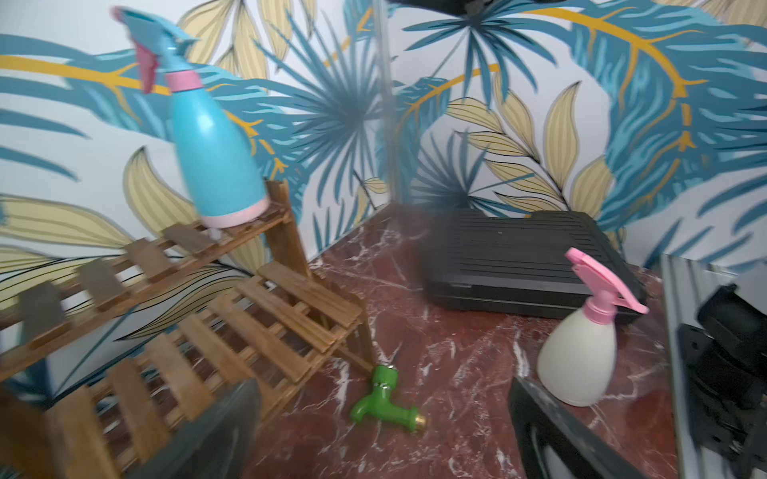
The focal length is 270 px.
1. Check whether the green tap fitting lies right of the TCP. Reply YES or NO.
NO
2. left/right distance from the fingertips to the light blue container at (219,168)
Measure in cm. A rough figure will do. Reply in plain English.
The left/right gap between the gripper fingers and the light blue container measures 18 centimeters left.
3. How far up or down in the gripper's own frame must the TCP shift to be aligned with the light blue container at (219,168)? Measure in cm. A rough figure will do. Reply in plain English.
The gripper's vertical error to the light blue container at (219,168), expressed in its own frame, is 2 centimeters up.
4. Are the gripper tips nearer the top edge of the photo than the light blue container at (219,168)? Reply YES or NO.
NO.
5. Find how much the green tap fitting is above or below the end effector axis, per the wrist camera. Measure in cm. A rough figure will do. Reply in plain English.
The vertical component of the green tap fitting's offset from the gripper axis, in the wrist image, is 29 centimeters down.
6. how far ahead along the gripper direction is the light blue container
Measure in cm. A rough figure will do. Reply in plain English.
The remaining forward travel before the fingers are even with the light blue container is 23 centimeters.
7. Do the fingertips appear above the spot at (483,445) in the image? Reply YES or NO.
YES.
